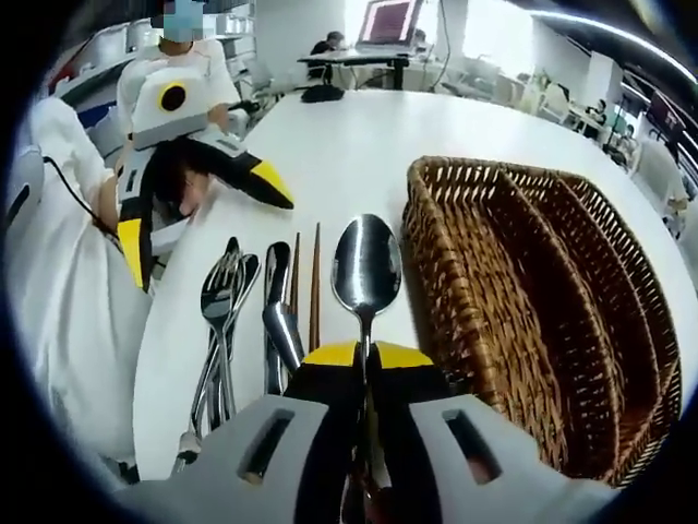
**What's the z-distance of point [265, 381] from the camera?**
About 4.2 inches.

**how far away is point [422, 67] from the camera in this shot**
About 63.2 inches.

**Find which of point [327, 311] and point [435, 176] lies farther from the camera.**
Point [435, 176].

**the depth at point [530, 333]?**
About 4.5 inches.

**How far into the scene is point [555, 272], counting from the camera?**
About 4.2 inches.

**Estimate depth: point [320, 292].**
About 5.8 inches.

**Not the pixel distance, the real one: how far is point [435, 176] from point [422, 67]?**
About 86.2 inches.

